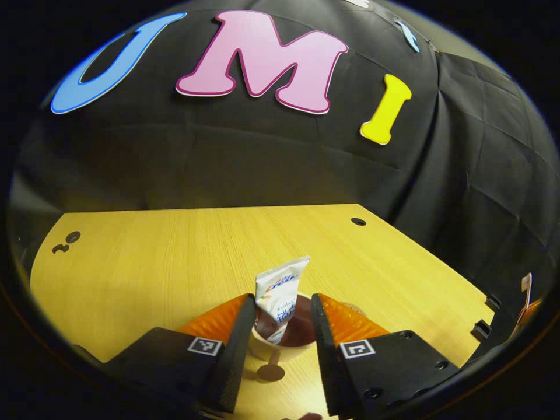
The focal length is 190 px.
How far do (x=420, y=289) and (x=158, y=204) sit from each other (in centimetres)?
66.9

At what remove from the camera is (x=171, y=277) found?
9.86 inches

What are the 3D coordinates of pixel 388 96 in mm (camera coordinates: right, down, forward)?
(332, -408, 405)

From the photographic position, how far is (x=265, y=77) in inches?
11.60

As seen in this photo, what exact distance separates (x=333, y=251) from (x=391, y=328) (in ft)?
0.77

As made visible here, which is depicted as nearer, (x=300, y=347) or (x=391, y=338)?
(x=391, y=338)

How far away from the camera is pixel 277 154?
44.0 cm

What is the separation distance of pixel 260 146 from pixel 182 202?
0.822ft

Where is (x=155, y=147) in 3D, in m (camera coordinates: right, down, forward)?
(-0.267, -0.152, 0.314)

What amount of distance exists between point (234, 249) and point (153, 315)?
0.694 ft

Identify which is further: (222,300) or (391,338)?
(222,300)

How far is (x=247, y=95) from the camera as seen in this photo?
1.039 ft

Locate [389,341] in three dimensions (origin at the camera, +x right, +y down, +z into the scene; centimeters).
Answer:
(5.2, 7.2, 5.6)

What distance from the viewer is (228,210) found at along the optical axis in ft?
1.59

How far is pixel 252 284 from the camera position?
10.98 inches

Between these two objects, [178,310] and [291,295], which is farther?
[178,310]

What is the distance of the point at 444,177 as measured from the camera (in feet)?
2.02

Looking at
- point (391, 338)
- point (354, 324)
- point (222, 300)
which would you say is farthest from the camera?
point (222, 300)

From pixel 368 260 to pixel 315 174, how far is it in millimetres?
304

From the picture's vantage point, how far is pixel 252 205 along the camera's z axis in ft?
1.70

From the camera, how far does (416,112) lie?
1.590 ft

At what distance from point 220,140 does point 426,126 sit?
0.83 meters

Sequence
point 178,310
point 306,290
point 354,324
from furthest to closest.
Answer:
point 306,290
point 178,310
point 354,324
